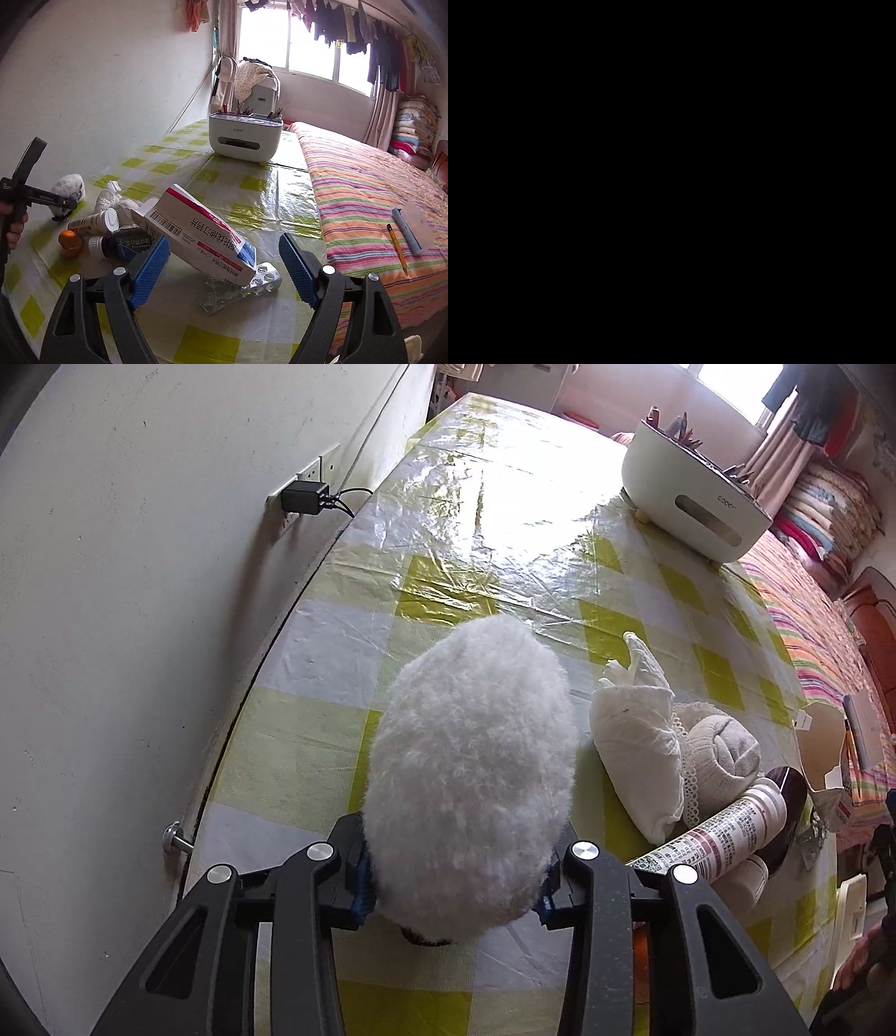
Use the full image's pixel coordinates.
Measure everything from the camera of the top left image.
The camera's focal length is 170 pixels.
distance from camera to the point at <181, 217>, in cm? That's 17.8 centimeters.
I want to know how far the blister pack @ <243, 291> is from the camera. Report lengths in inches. Estimated at 6.3 inches.
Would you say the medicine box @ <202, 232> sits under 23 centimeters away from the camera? Yes.
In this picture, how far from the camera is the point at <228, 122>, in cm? 41.7 centimeters, roughly.
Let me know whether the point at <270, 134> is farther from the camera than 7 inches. Yes.
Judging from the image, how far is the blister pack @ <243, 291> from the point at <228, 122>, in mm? About 381 millimeters.
